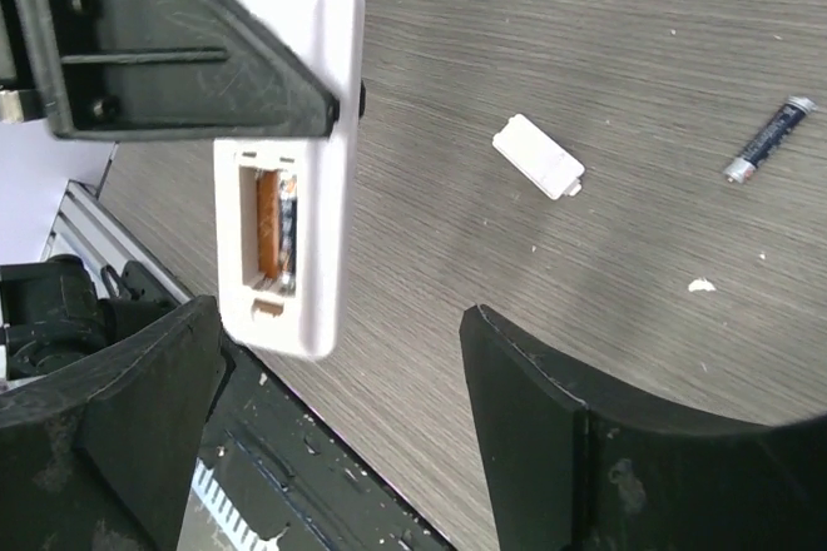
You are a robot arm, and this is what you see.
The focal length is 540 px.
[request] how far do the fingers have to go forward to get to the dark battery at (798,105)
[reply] 11.6 cm along the approach axis.
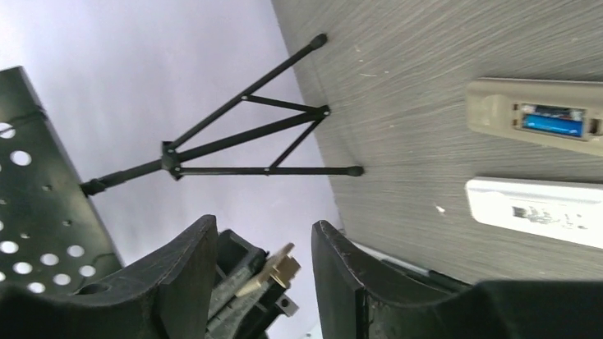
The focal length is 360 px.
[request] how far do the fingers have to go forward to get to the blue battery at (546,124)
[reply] 12.5 cm along the approach axis.
